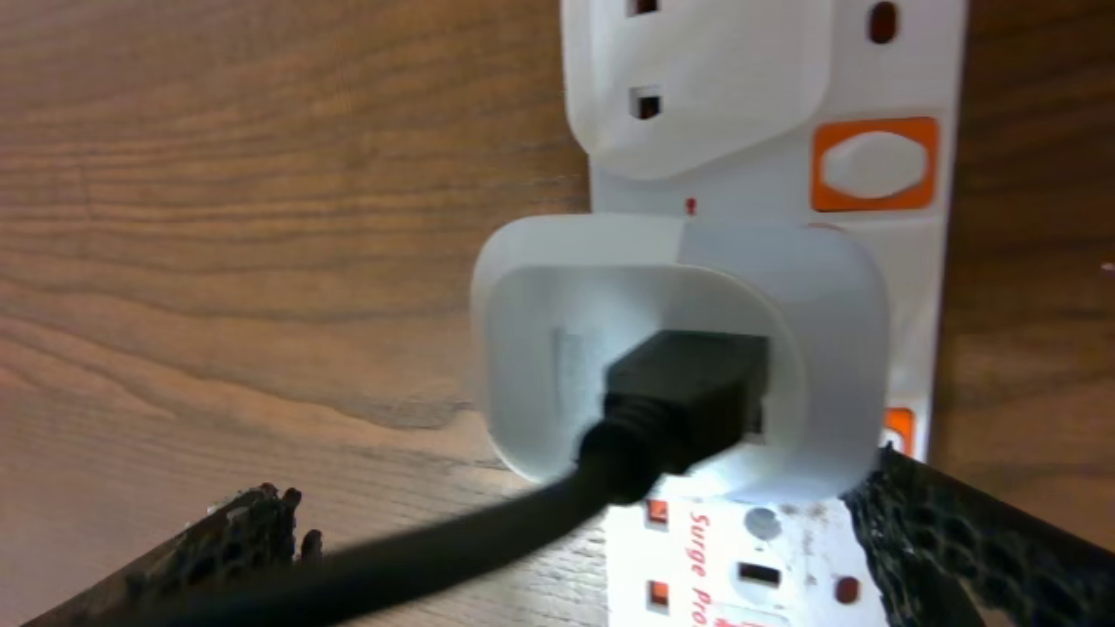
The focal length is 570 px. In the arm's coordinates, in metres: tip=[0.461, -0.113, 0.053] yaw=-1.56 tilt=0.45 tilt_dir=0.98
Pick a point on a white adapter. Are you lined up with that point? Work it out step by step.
White adapter: at (826, 349)
Where the gripper would land: (574, 488)
Gap right in the image ~ 0.039 m
Gap up in the image ~ 0.032 m
Image right, in the arm's axes = (cos(yaw), sin(yaw)) = (cos(-1.56), sin(-1.56)) = (0.011, -1.000)
Image up, in the arm's axes = (-sin(yaw), cos(yaw)) = (1.000, 0.011)
Move = gap right * image right + gap up * image up = 0.039 * (0.011, -1.000) + 0.032 * (1.000, 0.011) = (0.032, -0.039) m
New position = tip + move = (0.461, -0.113) + (0.032, -0.039) = (0.493, -0.152) m
Distance to move = sqrt(0.032**2 + (-0.039)**2) = 0.050 m
Lined up (within 0.02 m)? 0.050 >= 0.02, so no
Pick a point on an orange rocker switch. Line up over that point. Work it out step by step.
Orange rocker switch: at (878, 166)
Where the gripper would land: (574, 488)
Gap right in the image ~ 0.048 m
Gap up in the image ~ 0.058 m
Image right, in the arm's axes = (cos(yaw), sin(yaw)) = (cos(-1.56), sin(-1.56)) = (0.011, -1.000)
Image up, in the arm's axes = (-sin(yaw), cos(yaw)) = (1.000, 0.011)
Move = gap right * image right + gap up * image up = 0.048 * (0.011, -1.000) + 0.058 * (1.000, 0.011) = (0.059, -0.047) m
New position = tip + move = (0.461, -0.113) + (0.059, -0.047) = (0.520, -0.160) m
Distance to move = sqrt(0.059**2 + (-0.047)**2) = 0.075 m
Lined up already (within 0.02 m)? 0.075 >= 0.02, so no
